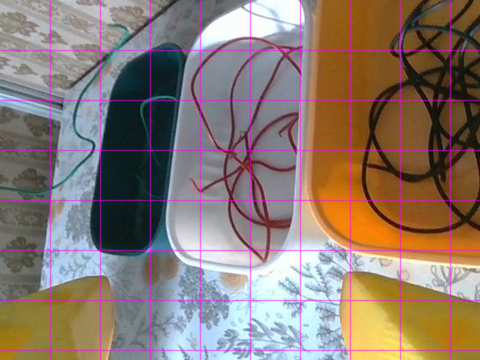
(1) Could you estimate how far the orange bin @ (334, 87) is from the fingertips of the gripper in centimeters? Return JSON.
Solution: {"estimate_cm": 26.4}
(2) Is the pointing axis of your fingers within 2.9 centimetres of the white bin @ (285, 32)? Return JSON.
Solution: {"estimate": false}
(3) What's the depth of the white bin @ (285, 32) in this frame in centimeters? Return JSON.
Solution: {"estimate_cm": 43.7}
